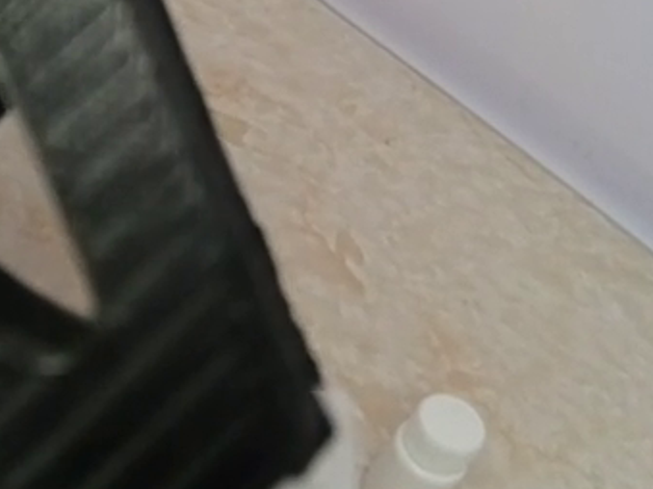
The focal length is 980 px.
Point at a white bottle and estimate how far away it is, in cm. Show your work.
Pixel: (413, 474)
Edges: (393, 437), (451, 487)
Size in the image = sqrt((451 - 393)**2 + (487 - 437)**2) = 77 px
Real size ~ 3.1 cm
Depth = focal length * real size / size in the image = 980 * 3.1 / 77 = 39.5 cm
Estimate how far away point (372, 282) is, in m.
0.515
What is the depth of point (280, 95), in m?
0.640
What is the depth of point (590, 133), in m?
0.668
